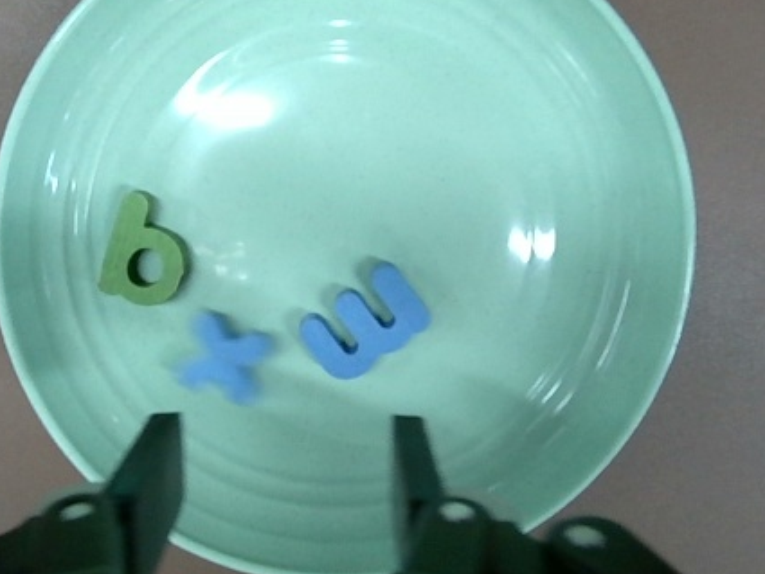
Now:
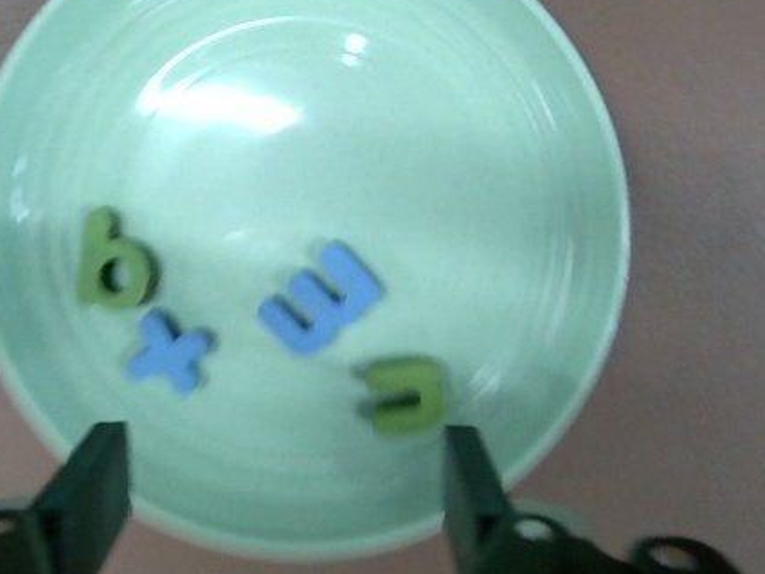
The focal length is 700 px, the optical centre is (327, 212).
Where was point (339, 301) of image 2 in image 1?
[385, 325]
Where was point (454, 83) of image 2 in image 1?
[529, 111]
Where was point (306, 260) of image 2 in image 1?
[354, 278]
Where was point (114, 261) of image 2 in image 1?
[145, 251]
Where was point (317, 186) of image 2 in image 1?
[374, 200]
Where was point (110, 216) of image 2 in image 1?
[147, 202]
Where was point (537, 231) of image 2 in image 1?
[594, 271]
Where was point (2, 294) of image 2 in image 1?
[23, 281]
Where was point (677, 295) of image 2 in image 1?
[716, 349]
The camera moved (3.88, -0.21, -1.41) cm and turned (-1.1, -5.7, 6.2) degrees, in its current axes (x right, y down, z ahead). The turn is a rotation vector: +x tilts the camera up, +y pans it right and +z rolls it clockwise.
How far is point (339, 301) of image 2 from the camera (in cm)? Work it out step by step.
Same point in image 1: (385, 325)
Lens distortion: small
Without the rotation = (385, 325) rotated by (1.1, 5.7, -6.2) degrees = (467, 302)
Parallax in x = 467 - 339 = 128 px
Pixels from centre = 467 - 327 = 140 px
Depth = (focal length * move right - pixels from centre * move ahead) / parallax = (700 * 3.88 - 140 * (-1.41)) / 128 = (2716 - (-197.4)) / 128 = 2913.4 / 128 = 22.8 cm
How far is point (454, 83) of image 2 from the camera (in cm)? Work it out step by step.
Same point in image 1: (529, 111)
Lens distortion: small
Without the rotation = (529, 111) rotated by (1.1, 5.7, -6.2) degrees = (594, 68)
Parallax in x = 594 - 454 = 140 px
Pixels from centre = 594 - 327 = 267 px
Depth = (focal length * move right - pixels from centre * move ahead) / parallax = (700 * 3.88 - 267 * (-1.41)) / 140 = (2716 - (-376.47)) / 140 = 3092.47 / 140 = 22.1 cm
